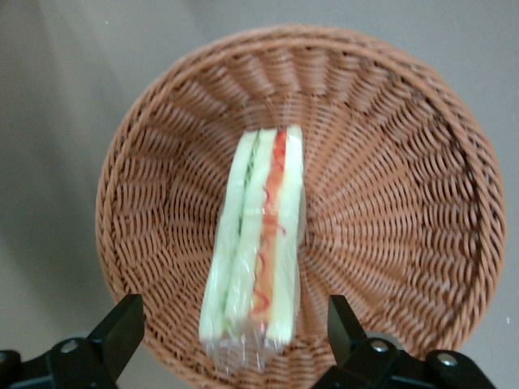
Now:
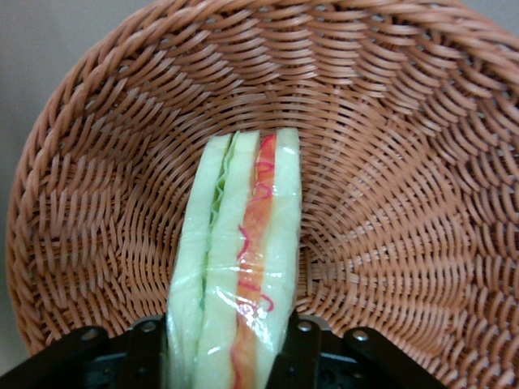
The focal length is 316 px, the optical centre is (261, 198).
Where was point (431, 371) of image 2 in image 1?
[399, 295]
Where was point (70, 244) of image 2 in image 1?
[136, 221]
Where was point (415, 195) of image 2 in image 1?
[375, 166]
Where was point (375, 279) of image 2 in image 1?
[353, 229]
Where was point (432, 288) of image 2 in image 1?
[394, 231]
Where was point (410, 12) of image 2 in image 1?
[353, 49]
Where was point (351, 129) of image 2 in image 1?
[327, 124]
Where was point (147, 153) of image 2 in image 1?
[183, 152]
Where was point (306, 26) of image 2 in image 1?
[291, 60]
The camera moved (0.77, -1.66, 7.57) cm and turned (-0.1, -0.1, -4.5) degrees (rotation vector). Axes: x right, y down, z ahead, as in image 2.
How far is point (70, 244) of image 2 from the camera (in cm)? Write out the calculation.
Match in image 1: (136, 221)
Lens distortion: small
With the camera's turn undone = (136, 221) rotated by (0.1, 0.1, 4.5) degrees = (135, 211)
Parallax in x = 135 - 70 = 65 px
Pixels from centre = 135 - 261 = -126 px
Depth = (focal length * move right - pixels from centre * move ahead) / parallax = (316 * 0.77 - (-126) * 7.57) / 65 = (243.32 - (-953.82)) / 65 = 1197.14 / 65 = 18.4 cm
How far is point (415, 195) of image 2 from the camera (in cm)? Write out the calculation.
Match in image 1: (375, 166)
Lens distortion: small
With the camera's turn undone = (375, 166) rotated by (0.1, 0.1, 4.5) degrees = (378, 174)
Parallax in x = 378 - 415 = -37 px
Pixels from centre = 378 - 261 = 117 px
Depth = (focal length * move right - pixels from centre * move ahead) / parallax = (316 * 0.77 - 117 * 7.57) / (-37) = (243.32 - 885.69) / (-37) = -642.37 / (-37) = 17.4 cm
